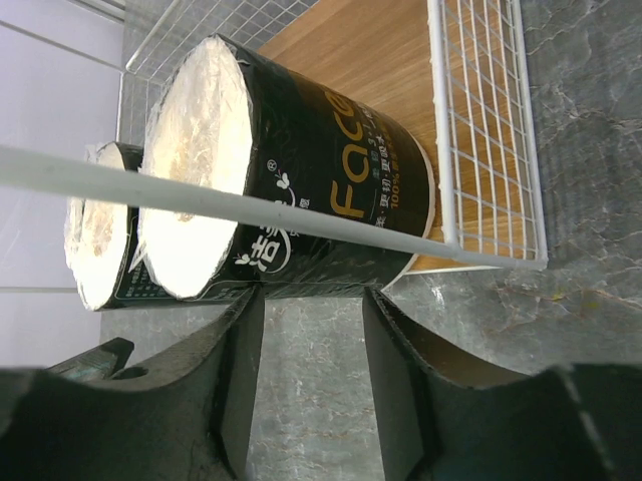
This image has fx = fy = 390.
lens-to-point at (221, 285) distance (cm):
13.5
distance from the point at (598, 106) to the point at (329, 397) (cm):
20.7
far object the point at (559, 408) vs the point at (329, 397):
point at (329, 397)
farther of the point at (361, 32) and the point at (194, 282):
point at (361, 32)
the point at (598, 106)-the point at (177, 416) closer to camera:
point at (177, 416)
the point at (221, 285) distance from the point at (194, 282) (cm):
1.2
